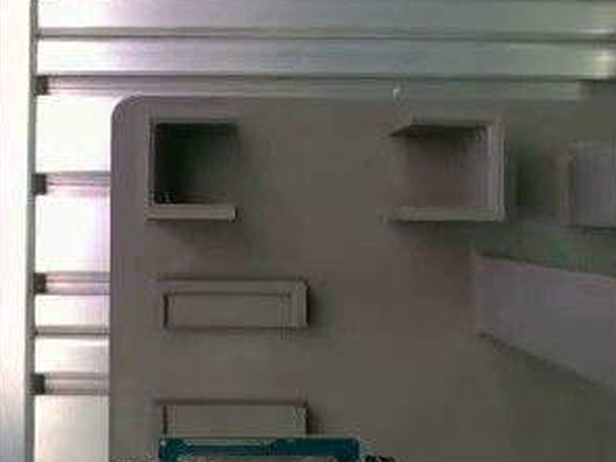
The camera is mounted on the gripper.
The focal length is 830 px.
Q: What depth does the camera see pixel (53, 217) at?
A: about 32.0 cm
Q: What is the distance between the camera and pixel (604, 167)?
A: about 30.5 cm
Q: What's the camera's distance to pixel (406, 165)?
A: about 32.9 cm
